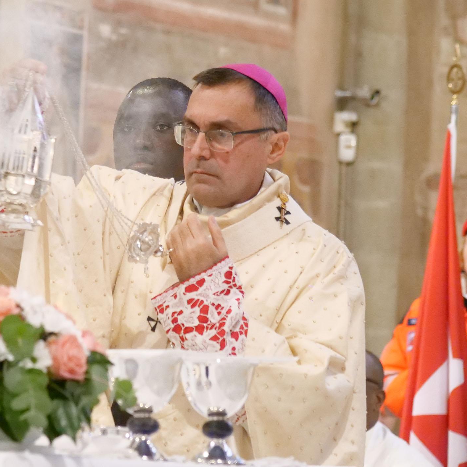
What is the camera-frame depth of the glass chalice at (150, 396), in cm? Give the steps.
Edge pixels: (143, 349), (144, 459)
Real span across the line of sight ≈ 22.8 cm
Span in the image = sqrt((144 - 143)^2 + (459 - 349)^2) = 110 px
Focal length ≈ 2160 px
Depth = focal length * real span / span in the image = 2160 * 22.8 / 110 = 447.7 cm
